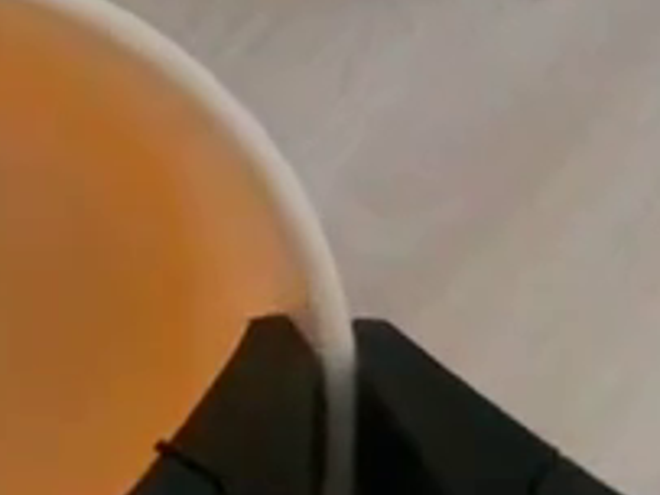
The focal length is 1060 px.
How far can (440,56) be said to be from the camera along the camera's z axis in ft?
0.606

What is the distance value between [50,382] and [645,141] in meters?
0.120

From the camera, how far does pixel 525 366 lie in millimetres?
204

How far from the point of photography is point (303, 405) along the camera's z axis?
8.6 cm

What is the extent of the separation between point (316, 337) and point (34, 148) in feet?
0.158

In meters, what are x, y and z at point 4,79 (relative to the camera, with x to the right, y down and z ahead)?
(-0.034, -0.018, 0.109)

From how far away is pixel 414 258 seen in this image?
19.1 cm

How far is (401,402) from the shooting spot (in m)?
0.087

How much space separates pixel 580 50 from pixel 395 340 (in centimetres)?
10.7

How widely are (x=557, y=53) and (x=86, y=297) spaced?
0.326 feet

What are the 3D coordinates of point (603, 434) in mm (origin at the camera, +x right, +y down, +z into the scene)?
(52, 35, 212)

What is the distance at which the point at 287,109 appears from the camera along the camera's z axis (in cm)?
17.7

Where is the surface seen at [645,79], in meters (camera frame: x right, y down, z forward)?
(0.057, -0.031, 0.198)

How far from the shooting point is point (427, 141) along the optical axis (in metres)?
0.187

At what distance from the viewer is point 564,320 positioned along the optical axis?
20.5 cm

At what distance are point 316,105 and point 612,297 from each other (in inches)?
2.75

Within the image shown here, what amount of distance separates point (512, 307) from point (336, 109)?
2.00 inches

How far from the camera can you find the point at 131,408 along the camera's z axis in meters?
0.138
